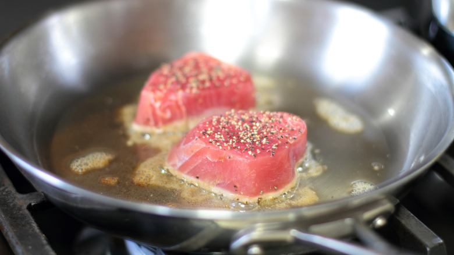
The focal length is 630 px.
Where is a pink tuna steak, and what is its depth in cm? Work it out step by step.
Position in the image: (241, 154)
Endpoints: (168, 162), (304, 147)
Span in the image = sqrt((304 - 168)^2 + (162 - 147)^2) = 137 px
Real span: about 8.0 cm
Depth = focal length * real span / span in the image = 630 * 8.0 / 137 = 36.8 cm
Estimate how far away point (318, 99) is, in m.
0.45
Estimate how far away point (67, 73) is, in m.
0.44
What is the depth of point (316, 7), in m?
0.47
